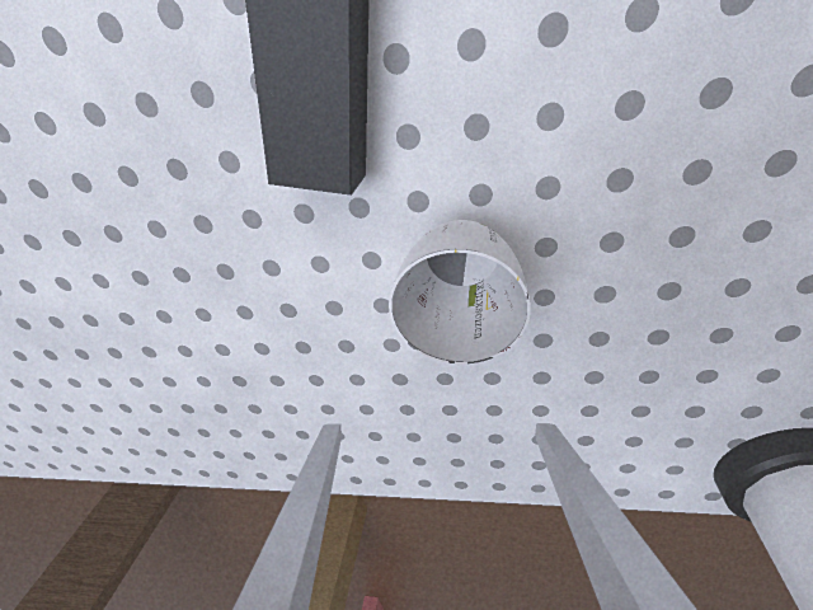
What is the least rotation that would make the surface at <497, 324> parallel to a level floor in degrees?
84

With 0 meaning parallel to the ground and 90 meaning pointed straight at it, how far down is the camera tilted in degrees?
54

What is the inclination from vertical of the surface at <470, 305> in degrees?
17

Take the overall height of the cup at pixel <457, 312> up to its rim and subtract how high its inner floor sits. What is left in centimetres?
5

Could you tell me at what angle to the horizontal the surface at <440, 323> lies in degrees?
81

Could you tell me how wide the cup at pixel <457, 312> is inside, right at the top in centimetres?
6

